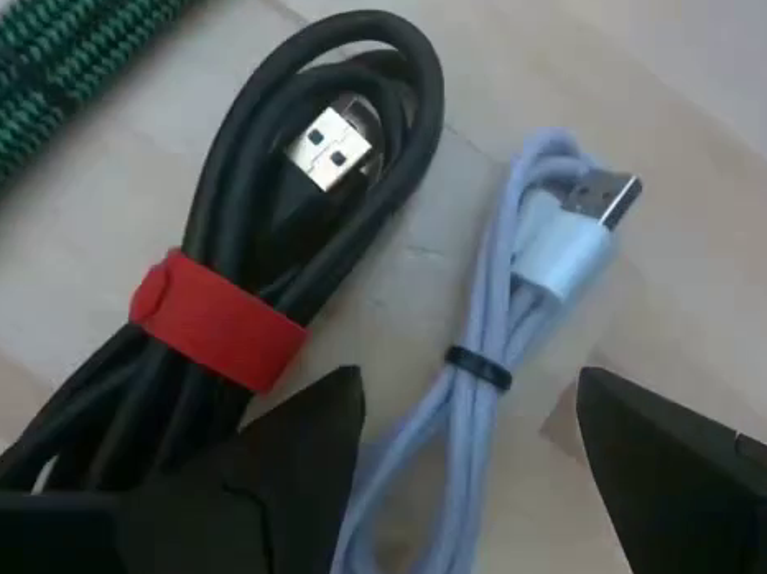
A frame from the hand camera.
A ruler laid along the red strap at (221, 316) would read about 2.8 centimetres.
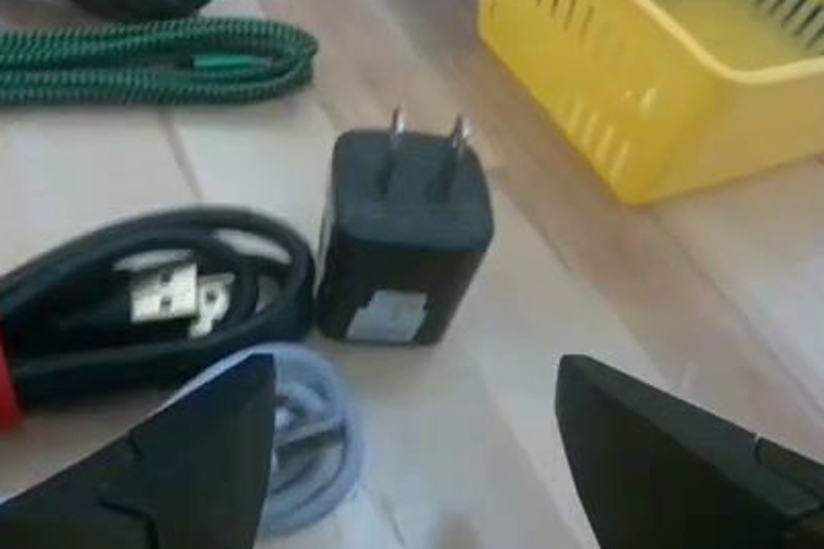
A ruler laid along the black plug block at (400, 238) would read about 4.9 centimetres.
